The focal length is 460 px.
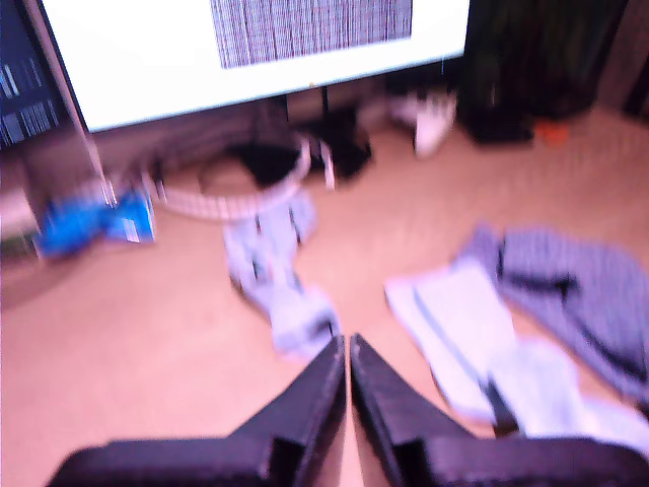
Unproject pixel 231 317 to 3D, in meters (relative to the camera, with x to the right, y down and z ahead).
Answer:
(-0.096, 0.065, 0.442)

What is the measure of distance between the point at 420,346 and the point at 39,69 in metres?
0.451

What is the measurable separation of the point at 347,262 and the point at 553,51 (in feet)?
1.751

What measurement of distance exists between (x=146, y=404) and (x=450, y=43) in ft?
2.030

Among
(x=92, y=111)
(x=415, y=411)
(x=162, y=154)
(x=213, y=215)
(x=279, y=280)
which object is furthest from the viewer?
(x=162, y=154)

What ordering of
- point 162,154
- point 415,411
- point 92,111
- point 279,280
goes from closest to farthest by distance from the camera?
1. point 415,411
2. point 279,280
3. point 92,111
4. point 162,154

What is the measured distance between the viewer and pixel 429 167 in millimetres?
664

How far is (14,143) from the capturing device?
446mm

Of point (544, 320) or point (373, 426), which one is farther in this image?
point (544, 320)

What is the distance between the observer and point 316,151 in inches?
26.22

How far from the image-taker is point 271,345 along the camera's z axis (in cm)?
41.5

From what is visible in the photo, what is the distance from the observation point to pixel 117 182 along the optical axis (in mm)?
596

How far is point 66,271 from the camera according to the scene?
19.32 inches

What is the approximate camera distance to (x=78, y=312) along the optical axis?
445mm

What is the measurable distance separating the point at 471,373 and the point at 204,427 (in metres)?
0.219

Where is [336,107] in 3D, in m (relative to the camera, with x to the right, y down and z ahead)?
(0.008, -0.244, 0.789)

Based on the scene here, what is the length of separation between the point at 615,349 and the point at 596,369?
1.00 inches

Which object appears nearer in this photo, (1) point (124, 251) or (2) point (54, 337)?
(2) point (54, 337)

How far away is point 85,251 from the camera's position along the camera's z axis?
514 millimetres

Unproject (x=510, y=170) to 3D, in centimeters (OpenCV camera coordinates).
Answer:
(25.6, -11.2, 65.8)

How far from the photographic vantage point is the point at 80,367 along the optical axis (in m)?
0.395

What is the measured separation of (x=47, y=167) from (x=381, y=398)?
0.641 meters

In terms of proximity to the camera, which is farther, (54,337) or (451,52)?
(451,52)
